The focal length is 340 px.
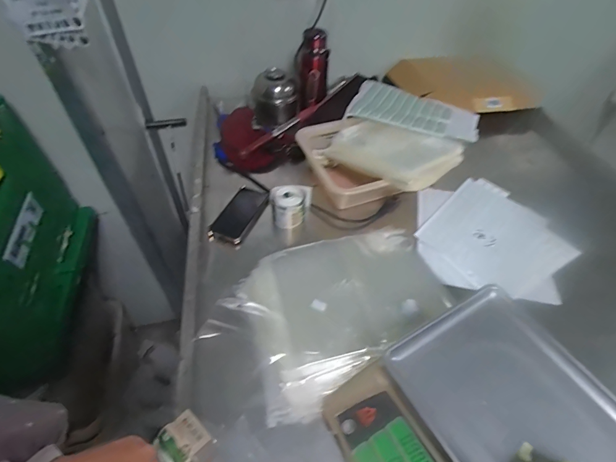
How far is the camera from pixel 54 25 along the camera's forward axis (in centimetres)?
59.1

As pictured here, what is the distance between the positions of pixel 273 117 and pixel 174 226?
25.90 inches

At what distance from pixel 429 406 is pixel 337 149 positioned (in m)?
0.63

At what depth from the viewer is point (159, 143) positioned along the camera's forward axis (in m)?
1.20

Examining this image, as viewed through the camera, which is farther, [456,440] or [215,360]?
[215,360]

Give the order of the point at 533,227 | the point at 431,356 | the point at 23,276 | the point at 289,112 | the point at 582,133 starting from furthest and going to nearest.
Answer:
1. the point at 582,133
2. the point at 289,112
3. the point at 533,227
4. the point at 23,276
5. the point at 431,356

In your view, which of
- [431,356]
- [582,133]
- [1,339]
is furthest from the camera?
[582,133]

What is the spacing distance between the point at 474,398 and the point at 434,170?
455mm

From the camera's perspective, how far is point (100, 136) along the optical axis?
87.7cm

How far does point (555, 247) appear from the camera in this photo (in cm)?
78.2

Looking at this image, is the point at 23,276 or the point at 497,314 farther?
the point at 23,276

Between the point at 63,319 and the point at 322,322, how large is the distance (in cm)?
56.3

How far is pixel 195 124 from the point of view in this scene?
48.27 inches

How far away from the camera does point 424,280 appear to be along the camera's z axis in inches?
28.03

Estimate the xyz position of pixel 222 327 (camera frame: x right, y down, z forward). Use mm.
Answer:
(-154, 171, 615)

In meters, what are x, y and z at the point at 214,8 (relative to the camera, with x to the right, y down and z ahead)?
(-0.277, -0.660, 1.021)

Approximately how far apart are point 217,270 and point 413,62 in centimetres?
101.4

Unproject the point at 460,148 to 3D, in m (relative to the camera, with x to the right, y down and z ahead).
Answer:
(0.351, -0.190, 0.793)

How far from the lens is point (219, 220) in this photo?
2.504 feet

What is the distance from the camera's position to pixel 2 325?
55.7cm

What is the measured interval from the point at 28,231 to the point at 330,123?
709 millimetres

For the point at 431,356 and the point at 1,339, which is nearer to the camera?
the point at 431,356

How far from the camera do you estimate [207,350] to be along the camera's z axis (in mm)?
582
